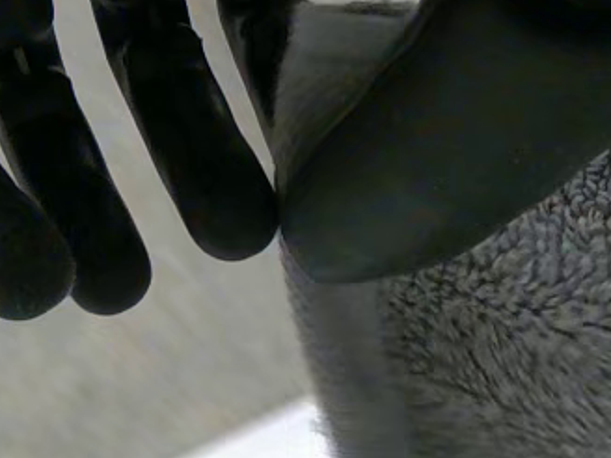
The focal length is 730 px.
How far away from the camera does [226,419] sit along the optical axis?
67.1cm

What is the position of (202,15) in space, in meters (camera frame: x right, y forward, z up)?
(-0.091, 0.653, 0.183)

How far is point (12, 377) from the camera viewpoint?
0.602 meters

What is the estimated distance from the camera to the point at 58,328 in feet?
2.016

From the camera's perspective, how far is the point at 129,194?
0.634m

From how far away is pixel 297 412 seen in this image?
67.1 centimetres

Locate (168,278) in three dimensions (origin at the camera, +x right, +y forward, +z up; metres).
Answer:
(-0.123, 0.647, -0.044)

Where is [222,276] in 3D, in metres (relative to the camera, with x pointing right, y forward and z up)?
(-0.076, 0.665, -0.044)

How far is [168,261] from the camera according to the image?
0.647 m

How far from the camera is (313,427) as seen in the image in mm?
628

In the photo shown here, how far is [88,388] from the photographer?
62.5cm

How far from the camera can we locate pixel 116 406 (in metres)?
0.634
